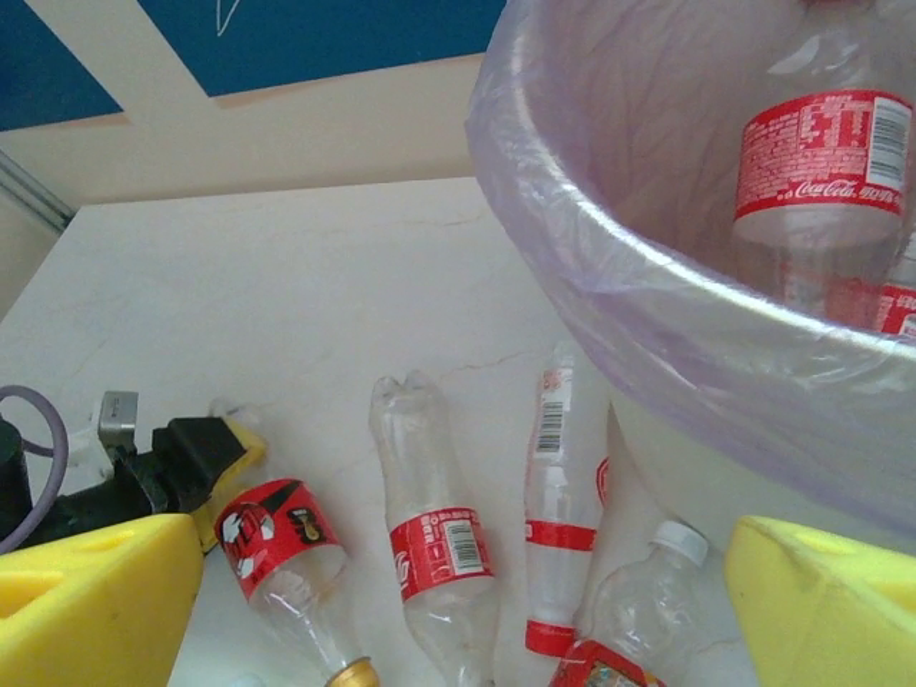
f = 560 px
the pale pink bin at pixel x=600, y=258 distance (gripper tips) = 3.0 in.
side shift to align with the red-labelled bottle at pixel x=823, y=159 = 5.5 in to the right.
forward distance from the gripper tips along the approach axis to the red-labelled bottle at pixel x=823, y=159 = 6.2 in.
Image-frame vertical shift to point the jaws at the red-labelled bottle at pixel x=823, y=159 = Up.
